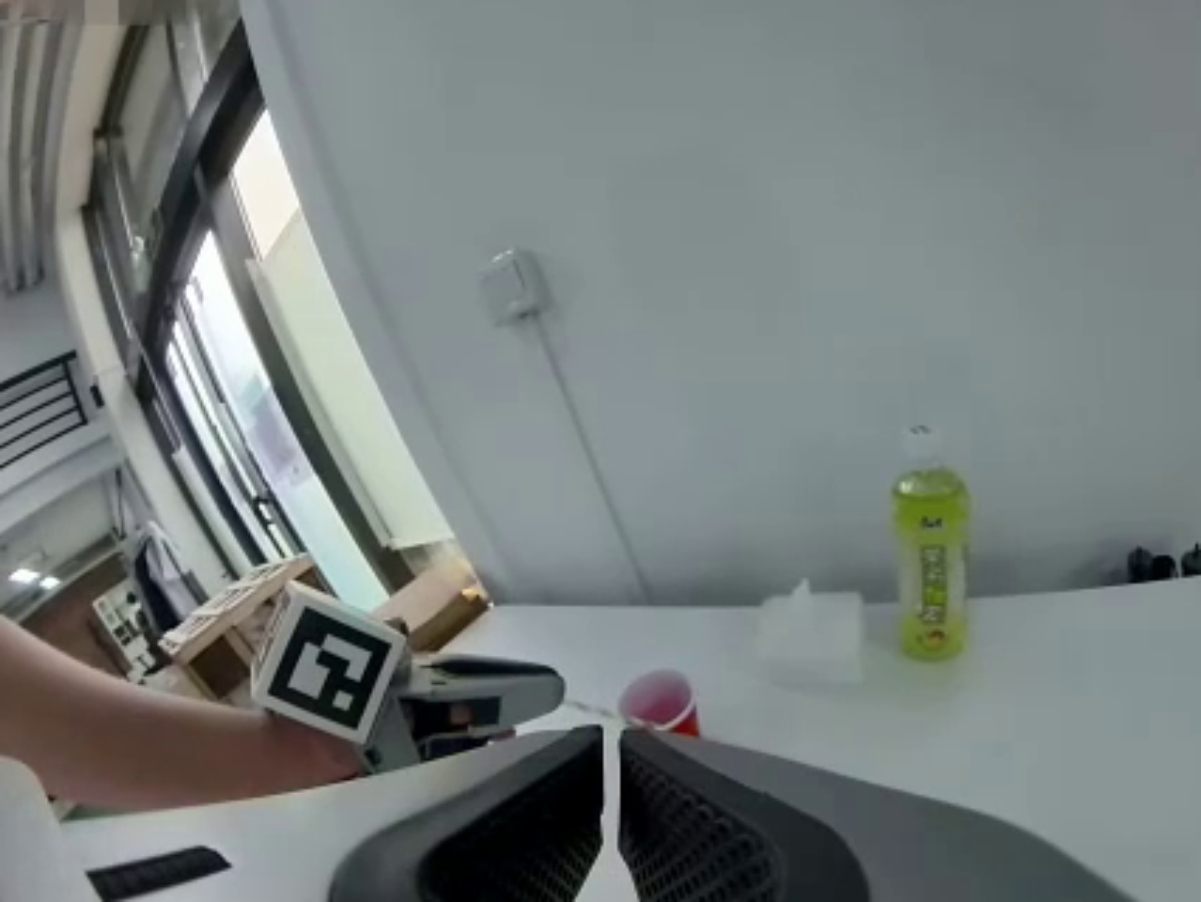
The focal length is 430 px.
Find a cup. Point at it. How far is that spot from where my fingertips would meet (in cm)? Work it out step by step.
Where the fingertips would meet: pixel (585, 715), depth ~ 10.7 cm
Cup: pixel (661, 697), depth ~ 36.5 cm
Forward = object depth - fingertip depth = 36.5 - 10.7 = 25.8 cm
Right of the fingertips ~ 5.2 cm
Down from the fingertips ~ 11.2 cm
Distance = sqrt(forward**2 + right**2 + down**2) = sqrt(25.8**2 + 5.2**2 + 11.2**2) = 28.6 cm
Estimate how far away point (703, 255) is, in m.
0.45
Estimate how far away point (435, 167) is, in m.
0.51
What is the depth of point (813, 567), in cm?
58.1
